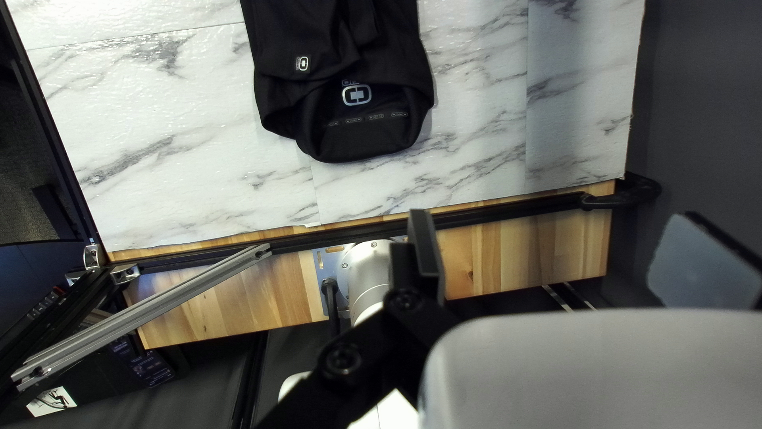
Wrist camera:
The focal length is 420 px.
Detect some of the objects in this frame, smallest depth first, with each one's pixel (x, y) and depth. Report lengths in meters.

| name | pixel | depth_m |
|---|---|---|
| silver aluminum bar | [58, 356] | 0.399 |
| black fabric bag | [346, 80] | 0.516 |

